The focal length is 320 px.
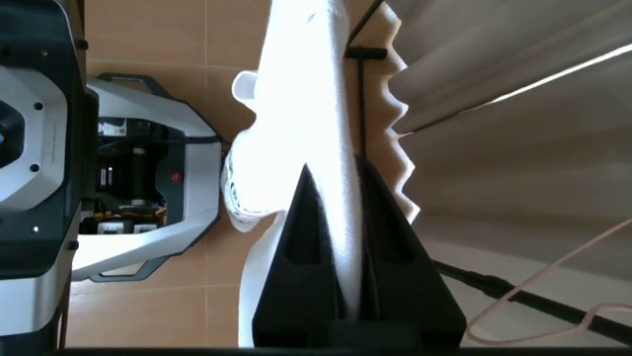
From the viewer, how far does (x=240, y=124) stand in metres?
1.229

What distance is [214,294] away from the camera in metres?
1.175

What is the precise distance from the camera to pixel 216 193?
95.1 centimetres

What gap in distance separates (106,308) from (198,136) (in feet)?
2.289

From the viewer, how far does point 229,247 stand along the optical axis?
119.4 cm

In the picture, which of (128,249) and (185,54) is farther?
(185,54)

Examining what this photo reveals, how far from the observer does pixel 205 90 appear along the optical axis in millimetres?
1208

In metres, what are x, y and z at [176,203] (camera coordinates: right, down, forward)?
(-0.406, 0.069, 0.938)

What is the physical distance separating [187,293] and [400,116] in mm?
1086

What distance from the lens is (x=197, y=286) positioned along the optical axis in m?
1.163

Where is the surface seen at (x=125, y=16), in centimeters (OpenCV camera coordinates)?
(-68.6, -59.7, 114.5)

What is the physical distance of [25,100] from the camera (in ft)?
1.059

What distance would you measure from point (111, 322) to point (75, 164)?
0.992 meters

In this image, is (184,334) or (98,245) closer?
(98,245)

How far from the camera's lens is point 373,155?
131.2cm

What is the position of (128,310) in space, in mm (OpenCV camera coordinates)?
(-650, 457, 1107)

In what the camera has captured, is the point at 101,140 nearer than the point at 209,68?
Yes

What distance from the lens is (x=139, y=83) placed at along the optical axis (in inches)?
38.33

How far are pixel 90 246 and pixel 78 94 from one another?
0.611m

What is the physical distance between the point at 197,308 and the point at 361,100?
1020 mm

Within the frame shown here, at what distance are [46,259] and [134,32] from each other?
111.0 cm
